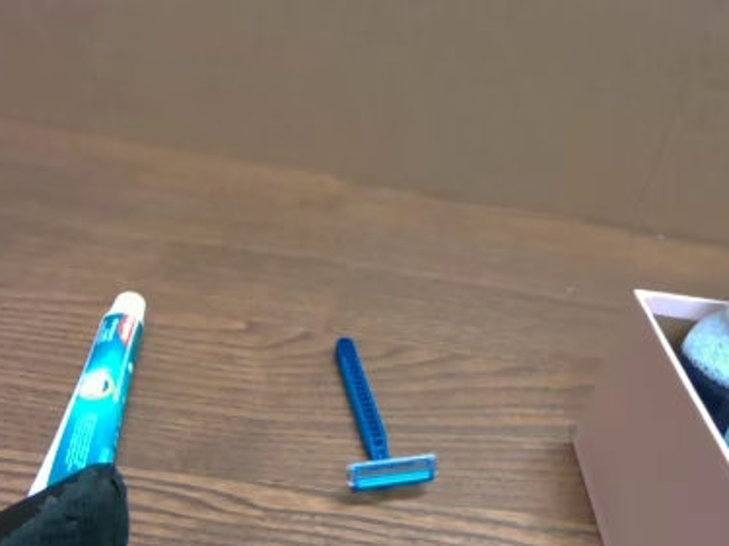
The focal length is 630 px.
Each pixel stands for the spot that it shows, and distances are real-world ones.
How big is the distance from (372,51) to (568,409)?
1.156 ft

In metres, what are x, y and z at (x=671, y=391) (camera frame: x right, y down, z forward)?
(0.126, 0.049, 0.246)

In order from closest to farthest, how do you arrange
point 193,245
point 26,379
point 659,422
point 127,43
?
point 659,422, point 26,379, point 193,245, point 127,43

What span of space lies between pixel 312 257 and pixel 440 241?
115mm

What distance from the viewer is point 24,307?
1.299ft

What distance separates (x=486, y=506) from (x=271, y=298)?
0.203m

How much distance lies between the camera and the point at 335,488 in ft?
0.995

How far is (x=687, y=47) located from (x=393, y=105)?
26.4cm

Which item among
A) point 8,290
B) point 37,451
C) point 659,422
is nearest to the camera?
point 659,422

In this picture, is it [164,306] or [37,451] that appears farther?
[164,306]

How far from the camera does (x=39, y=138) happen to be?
0.604m

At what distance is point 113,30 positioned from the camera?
575 millimetres

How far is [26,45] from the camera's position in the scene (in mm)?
593

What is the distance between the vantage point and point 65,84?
607 mm

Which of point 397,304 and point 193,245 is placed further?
point 193,245

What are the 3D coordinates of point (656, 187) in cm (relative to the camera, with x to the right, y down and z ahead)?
(28.5, -8.4, 58.6)

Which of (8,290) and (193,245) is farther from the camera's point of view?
(193,245)

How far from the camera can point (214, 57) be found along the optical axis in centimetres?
57.7

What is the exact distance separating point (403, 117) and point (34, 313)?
1.119 ft

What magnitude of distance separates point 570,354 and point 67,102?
0.504 m

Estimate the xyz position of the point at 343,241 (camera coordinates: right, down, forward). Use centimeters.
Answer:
(-1.5, -2.5, 51.2)

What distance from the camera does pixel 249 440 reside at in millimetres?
325

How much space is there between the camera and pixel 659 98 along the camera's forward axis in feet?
1.782
